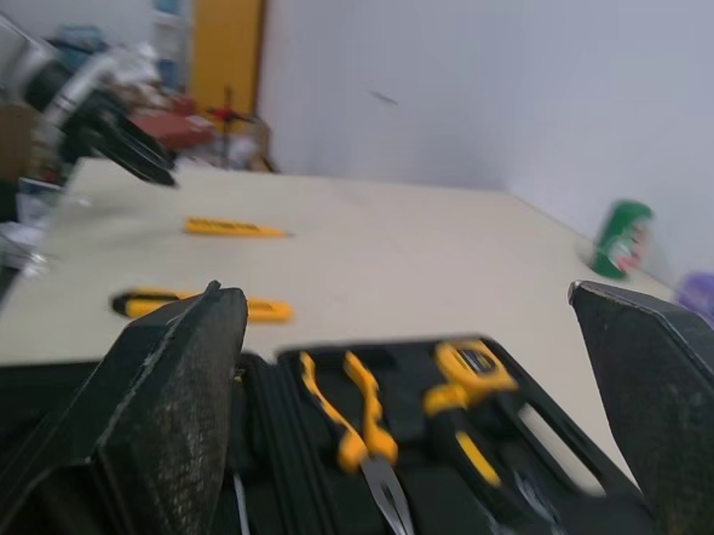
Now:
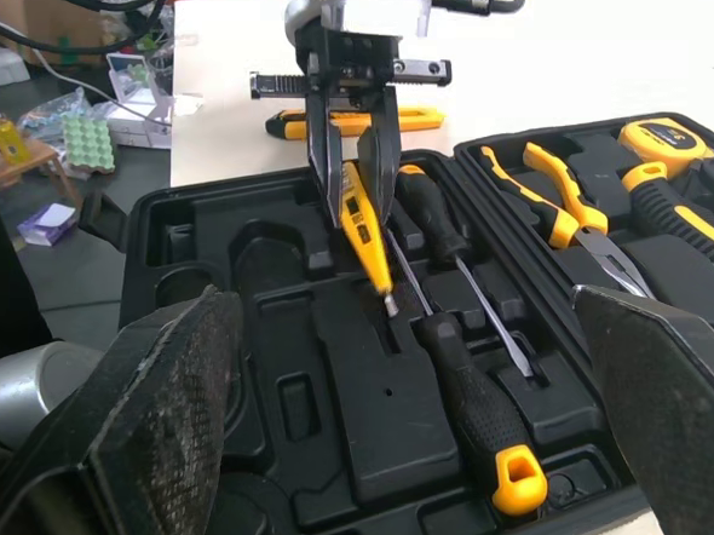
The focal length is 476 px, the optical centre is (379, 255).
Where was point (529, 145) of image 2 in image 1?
[348, 355]
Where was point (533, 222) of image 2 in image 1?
[322, 441]
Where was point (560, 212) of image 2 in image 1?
[351, 433]
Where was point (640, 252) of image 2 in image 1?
[415, 486]
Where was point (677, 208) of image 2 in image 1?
[461, 441]
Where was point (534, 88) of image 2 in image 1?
[386, 294]
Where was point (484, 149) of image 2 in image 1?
[302, 355]
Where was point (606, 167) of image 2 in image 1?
[413, 387]
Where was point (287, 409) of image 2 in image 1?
out of view
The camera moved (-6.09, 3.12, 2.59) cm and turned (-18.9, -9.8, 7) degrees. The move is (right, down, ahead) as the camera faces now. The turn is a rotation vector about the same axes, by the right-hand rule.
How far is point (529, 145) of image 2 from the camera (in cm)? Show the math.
In image 1: (348, 355)
Lens distortion: small
Corrected for the turn = (348, 355) rotated by (18.9, 9.8, -7) degrees = (433, 194)
Parallax in x = 433 - 529 = -96 px
Pixels from centre = 433 - 379 = 54 px
Depth = (focal length × move right - pixels from centre × move ahead) / parallax = (476 × (-6.09) - 54 × 2.59) / (-96) = (-2898.84 - 139.86) / (-96) = -3038.7 / (-96) = 31.7 cm
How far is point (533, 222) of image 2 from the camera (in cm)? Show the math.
In image 1: (322, 441)
Lens distortion: small
Corrected for the turn = (322, 441) rotated by (18.9, 9.8, -7) degrees = (418, 275)
Parallax in x = 418 - 533 = -115 px
Pixels from centre = 418 - 379 = 39 px
Depth = (focal length × move right - pixels from centre × move ahead) / parallax = (476 × (-6.09) - 39 × 2.59) / (-115) = (-2898.84 - 101.01) / (-115) = -2999.85 / (-115) = 26.1 cm
